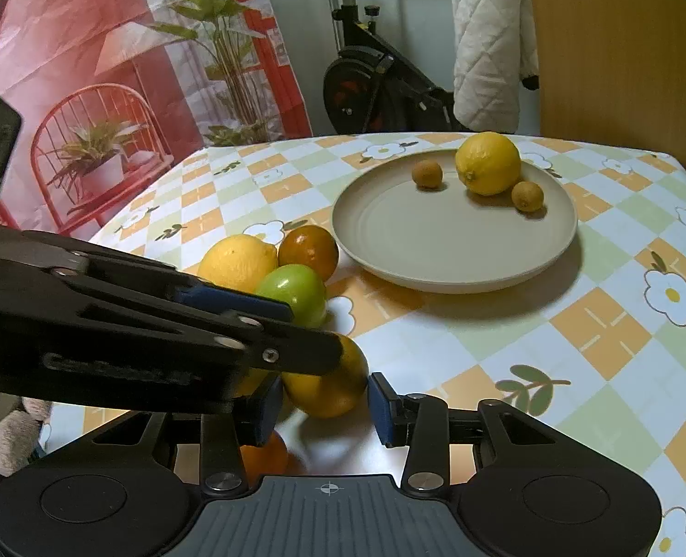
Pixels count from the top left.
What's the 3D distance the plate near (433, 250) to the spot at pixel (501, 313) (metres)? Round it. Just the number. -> 0.07
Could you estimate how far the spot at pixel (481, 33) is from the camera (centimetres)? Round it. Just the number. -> 55
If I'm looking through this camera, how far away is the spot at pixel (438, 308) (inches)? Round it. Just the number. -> 8
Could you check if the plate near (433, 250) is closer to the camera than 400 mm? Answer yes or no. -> yes
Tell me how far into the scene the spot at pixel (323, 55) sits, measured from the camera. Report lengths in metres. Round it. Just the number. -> 1.38
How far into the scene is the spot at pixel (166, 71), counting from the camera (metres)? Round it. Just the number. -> 0.79
